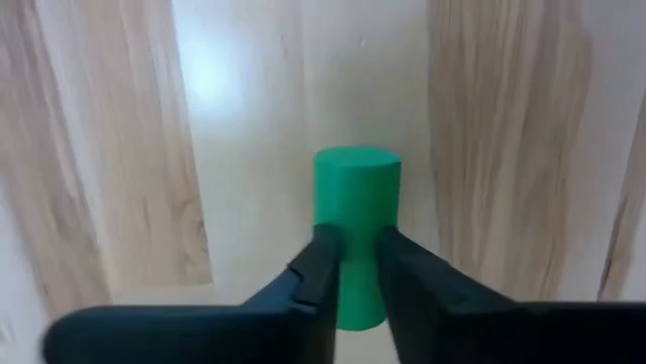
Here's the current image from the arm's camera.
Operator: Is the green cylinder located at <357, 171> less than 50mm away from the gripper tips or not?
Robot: Yes
